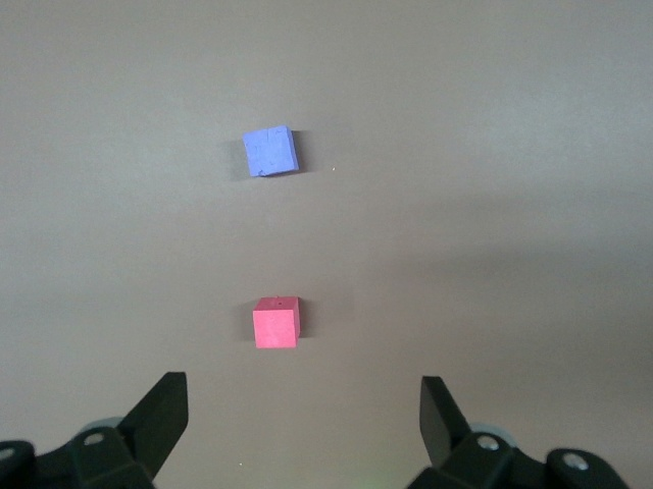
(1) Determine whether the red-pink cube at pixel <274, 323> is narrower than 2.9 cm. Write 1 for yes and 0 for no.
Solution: 0
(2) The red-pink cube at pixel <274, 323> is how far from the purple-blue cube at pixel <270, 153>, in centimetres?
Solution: 24.1 cm
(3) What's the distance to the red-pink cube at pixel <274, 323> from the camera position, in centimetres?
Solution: 57.5 cm
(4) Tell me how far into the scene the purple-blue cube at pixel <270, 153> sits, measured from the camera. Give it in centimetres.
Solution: 53.2 cm
